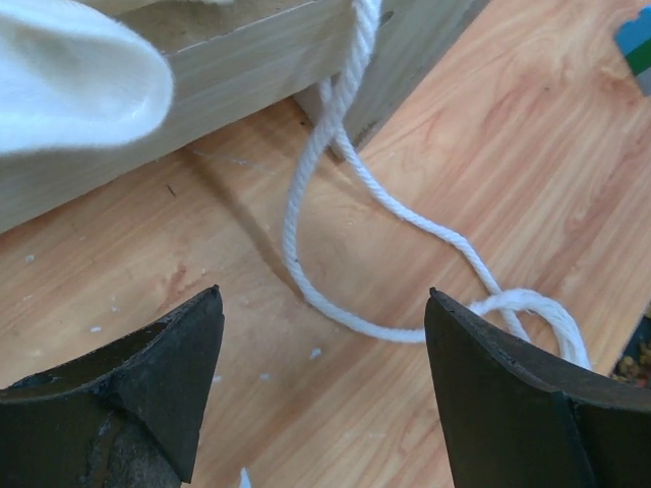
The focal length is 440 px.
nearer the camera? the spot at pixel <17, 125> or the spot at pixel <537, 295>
the spot at pixel <17, 125>
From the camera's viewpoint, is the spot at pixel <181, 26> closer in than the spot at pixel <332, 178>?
yes
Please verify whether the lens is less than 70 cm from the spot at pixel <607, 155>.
yes
